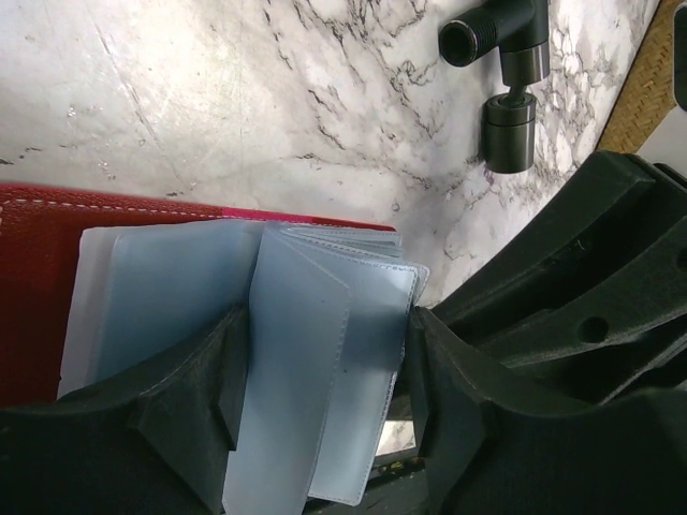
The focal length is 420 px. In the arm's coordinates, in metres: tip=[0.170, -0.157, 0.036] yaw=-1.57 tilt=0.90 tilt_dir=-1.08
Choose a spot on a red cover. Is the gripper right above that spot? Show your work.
Red cover: pixel (44, 220)
Spot straight below the gripper: (328, 315)
Offset right in the image ≈ -0.066 m
Offset up in the image ≈ 0.050 m
Image right, in the arm's axes = (cos(yaw), sin(yaw)) = (cos(-1.57), sin(-1.57)) = (0.001, -1.000)
Image up, in the arm's axes = (-sin(yaw), cos(yaw)) = (1.000, 0.001)
Move = offset right · image right + offset up · image up = -0.066 · (0.001, -1.000) + 0.050 · (1.000, 0.001) = (0.050, 0.066) m
New position = tip + move = (0.170, -0.157) + (0.050, 0.066) = (0.220, -0.091) m
Distance to move = √(0.050² + 0.066²) = 0.083 m
Lined up (within 0.02 m)? 0.083 ≥ 0.02, so no
